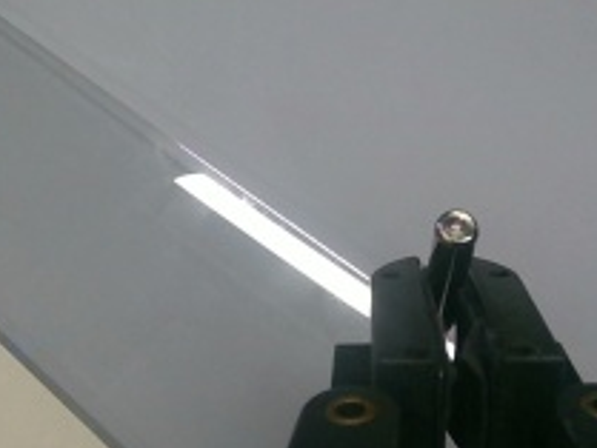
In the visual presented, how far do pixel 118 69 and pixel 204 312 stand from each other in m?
0.09

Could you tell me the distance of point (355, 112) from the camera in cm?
19.1

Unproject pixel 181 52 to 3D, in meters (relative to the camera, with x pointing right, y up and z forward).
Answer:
(-0.035, 0.053, 0.206)

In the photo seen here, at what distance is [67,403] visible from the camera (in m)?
0.14

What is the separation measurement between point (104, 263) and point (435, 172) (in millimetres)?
93

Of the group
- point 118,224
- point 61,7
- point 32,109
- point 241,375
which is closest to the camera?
point 241,375

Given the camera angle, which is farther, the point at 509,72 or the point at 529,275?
the point at 509,72

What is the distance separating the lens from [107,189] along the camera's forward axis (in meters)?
0.18

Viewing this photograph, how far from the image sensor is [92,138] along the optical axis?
0.19 meters

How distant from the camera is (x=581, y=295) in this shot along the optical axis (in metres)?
0.15

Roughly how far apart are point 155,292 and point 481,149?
0.331 ft

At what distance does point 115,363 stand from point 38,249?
0.127 ft

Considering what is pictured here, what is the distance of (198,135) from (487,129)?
86 mm

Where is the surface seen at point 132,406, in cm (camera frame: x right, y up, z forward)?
(-3.7, -4.1, 14.3)

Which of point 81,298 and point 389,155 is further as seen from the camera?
point 389,155

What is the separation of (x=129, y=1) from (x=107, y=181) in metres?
0.07

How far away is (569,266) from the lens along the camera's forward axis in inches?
6.30

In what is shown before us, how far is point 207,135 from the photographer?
0.614 ft

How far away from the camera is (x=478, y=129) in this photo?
0.19 m

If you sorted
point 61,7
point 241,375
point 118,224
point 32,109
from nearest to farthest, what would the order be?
point 241,375
point 118,224
point 32,109
point 61,7

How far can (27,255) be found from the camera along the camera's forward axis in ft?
0.54

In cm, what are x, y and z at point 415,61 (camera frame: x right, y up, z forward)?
(3.9, 5.3, 20.4)

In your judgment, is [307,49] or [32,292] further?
[307,49]
